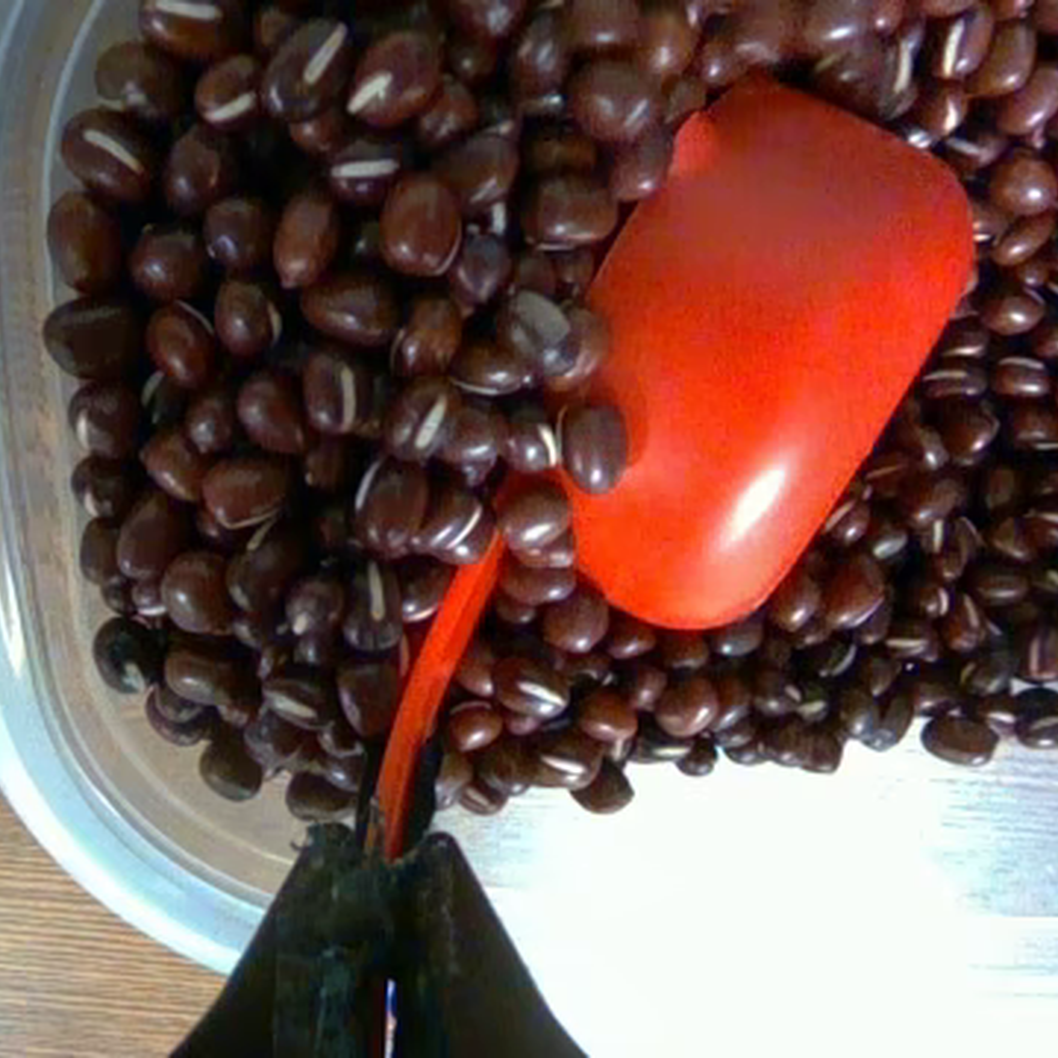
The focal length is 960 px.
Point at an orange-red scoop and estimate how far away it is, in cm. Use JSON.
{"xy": [774, 351], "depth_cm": 9.5}
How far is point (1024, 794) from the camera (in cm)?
17.5
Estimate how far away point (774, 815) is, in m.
0.179
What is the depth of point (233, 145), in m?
0.093
